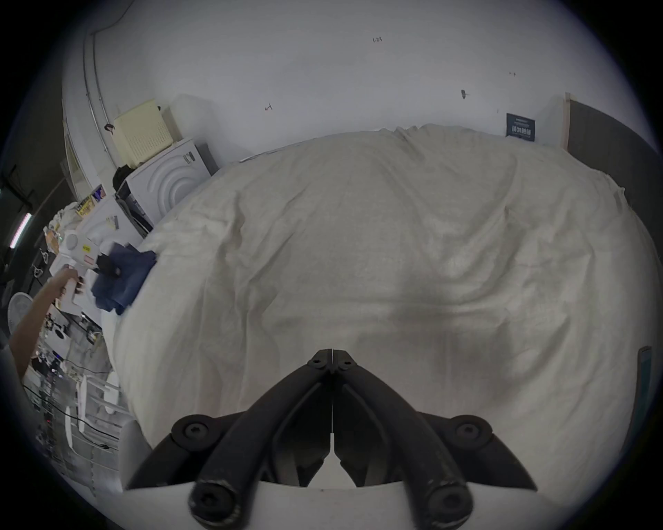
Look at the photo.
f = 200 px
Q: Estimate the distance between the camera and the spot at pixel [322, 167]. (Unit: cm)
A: 47.5 centimetres.
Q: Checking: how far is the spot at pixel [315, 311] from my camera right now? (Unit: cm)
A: 19.6 centimetres or so.
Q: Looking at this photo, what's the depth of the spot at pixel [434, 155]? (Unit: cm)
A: I'd estimate 37.5 centimetres.
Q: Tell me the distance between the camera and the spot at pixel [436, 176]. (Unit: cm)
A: Maybe 31.0 centimetres.
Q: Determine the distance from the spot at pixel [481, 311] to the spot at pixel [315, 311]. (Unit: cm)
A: My estimate is 16.5 centimetres.
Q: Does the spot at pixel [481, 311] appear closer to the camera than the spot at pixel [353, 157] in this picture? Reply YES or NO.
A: YES
